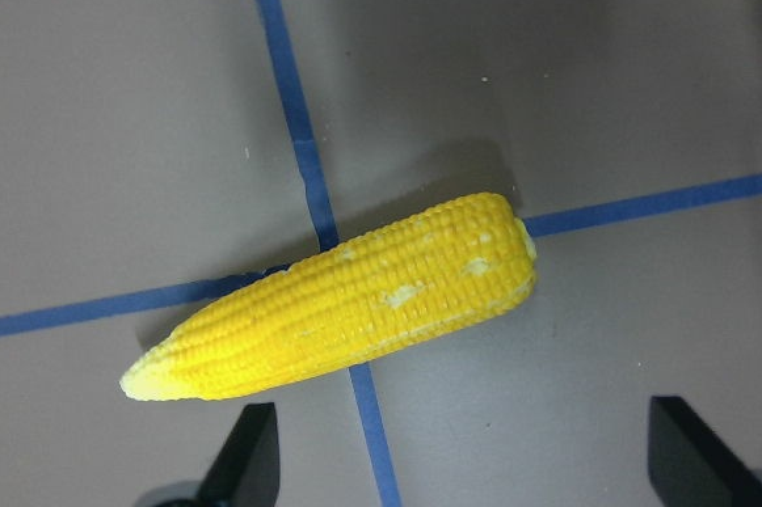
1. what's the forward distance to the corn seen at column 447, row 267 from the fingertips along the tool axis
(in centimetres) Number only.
7.5
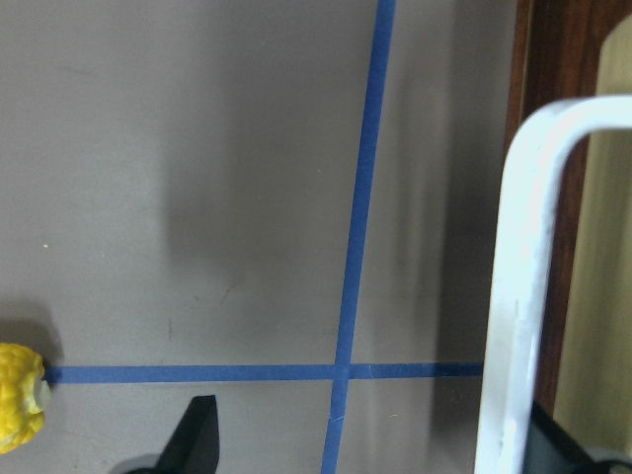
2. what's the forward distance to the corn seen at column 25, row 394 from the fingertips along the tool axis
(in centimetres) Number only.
4.2
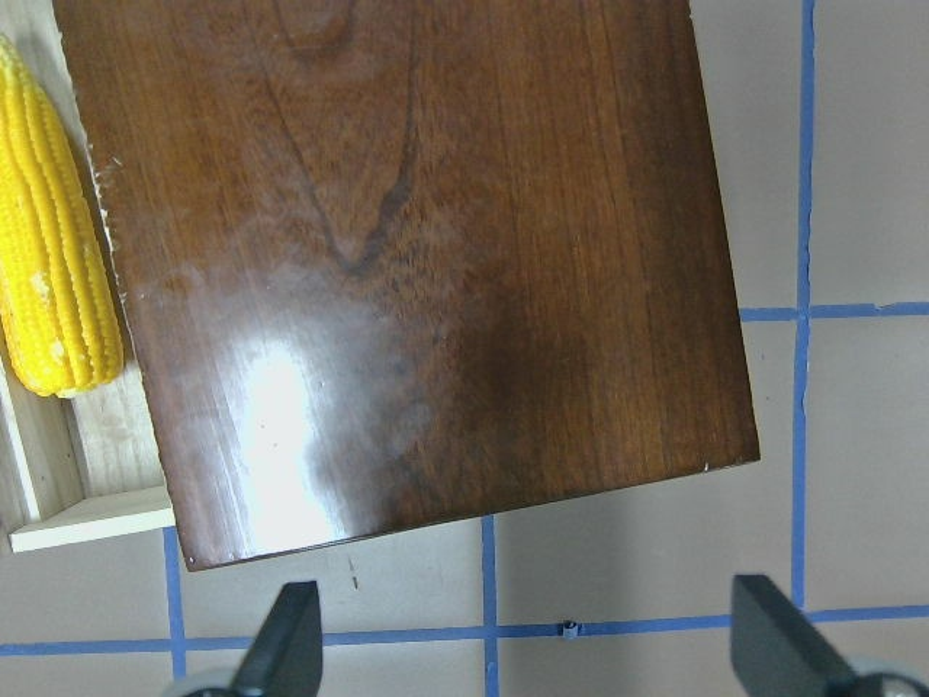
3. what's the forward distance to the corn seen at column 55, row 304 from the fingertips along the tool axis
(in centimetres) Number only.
17.3
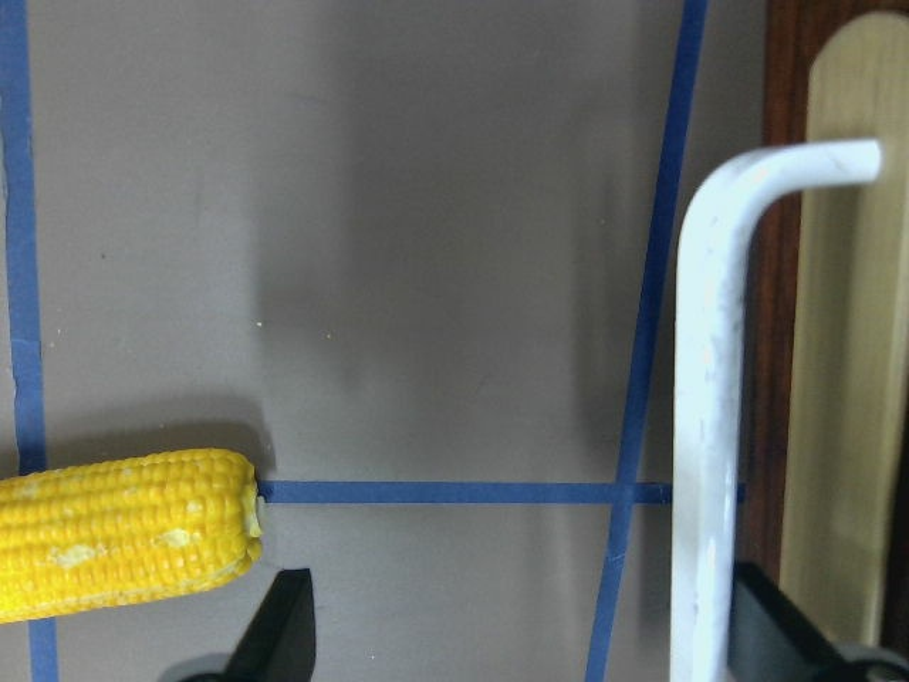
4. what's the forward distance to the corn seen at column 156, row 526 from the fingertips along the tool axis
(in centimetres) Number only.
5.6
